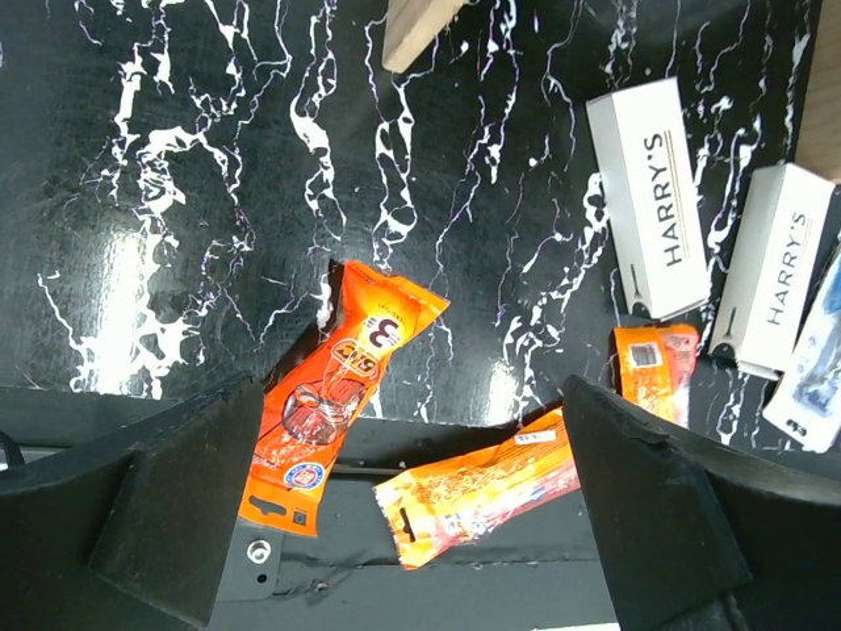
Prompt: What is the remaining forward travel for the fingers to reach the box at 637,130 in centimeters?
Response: 25.0

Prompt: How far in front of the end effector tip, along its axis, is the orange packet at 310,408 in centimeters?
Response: 7.4

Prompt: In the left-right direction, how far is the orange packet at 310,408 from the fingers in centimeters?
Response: left 6.4

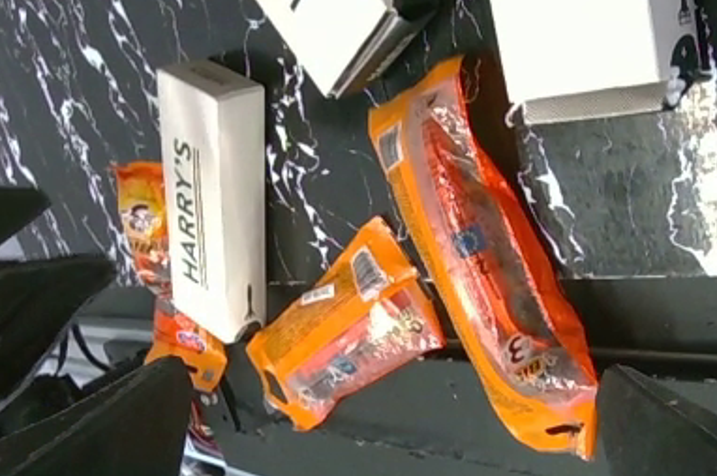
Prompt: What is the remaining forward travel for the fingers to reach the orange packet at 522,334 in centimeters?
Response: 10.0

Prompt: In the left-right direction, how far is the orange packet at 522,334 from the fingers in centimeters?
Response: right 5.6

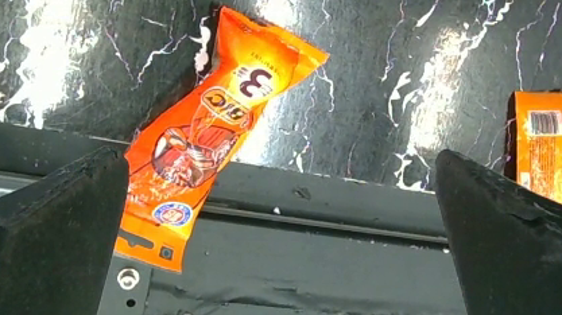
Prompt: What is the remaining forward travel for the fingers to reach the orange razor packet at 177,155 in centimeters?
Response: 9.5

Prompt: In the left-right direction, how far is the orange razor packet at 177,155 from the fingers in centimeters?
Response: left 6.7

